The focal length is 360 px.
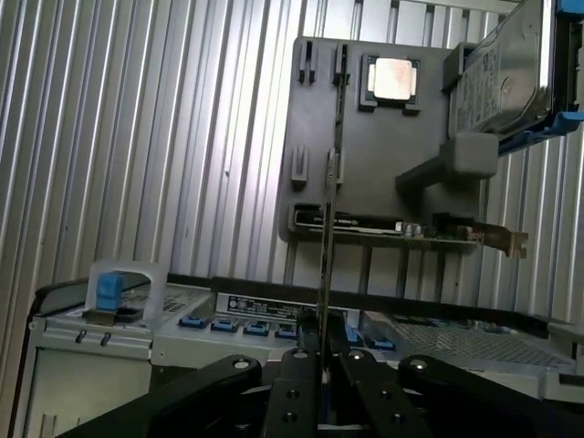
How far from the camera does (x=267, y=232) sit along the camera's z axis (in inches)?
14.74

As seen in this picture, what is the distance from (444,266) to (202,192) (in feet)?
0.875

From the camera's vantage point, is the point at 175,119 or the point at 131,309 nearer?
the point at 131,309

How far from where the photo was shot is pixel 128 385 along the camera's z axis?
0.672 feet

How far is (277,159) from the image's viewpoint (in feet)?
1.242

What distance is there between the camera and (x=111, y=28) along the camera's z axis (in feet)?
1.257

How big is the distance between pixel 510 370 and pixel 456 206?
0.648 ft

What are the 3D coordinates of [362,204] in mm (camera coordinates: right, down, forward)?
(73, -19, 370)

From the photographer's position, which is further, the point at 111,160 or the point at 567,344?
the point at 111,160

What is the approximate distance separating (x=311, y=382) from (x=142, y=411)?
0.040 meters

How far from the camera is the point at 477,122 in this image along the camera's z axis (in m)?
0.309

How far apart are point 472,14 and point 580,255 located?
287 mm

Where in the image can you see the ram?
(326, 237)

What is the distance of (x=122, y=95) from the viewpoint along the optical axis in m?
0.379

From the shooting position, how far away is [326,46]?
1.245 feet

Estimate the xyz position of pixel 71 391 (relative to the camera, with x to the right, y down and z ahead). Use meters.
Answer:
(-0.126, 0.097, 0.204)

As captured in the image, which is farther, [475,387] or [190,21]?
[190,21]

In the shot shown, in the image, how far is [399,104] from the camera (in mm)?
372
